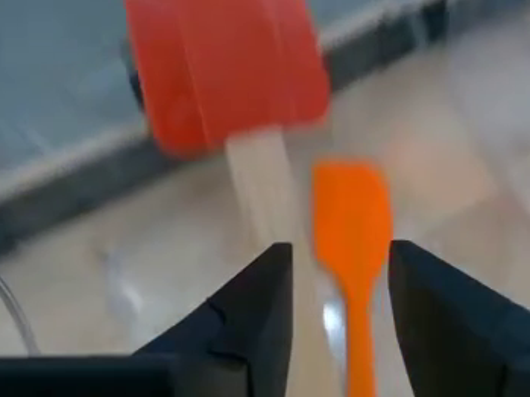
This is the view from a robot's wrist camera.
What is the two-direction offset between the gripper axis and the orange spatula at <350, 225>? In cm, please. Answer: To line the gripper up with the orange spatula at <350, 225> in its own frame, it should move 1.4 cm right and 4.7 cm down.
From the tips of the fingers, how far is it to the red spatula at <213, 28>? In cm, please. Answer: The red spatula at <213, 28> lies roughly 9.2 cm from the fingertips.
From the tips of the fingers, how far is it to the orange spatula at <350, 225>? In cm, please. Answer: The orange spatula at <350, 225> lies roughly 12.7 cm from the fingertips.
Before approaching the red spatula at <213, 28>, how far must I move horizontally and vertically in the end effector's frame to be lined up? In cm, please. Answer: The sideways and vertical offset from the gripper's axis to the red spatula at <213, 28> is 3.8 cm left and 4.7 cm up.
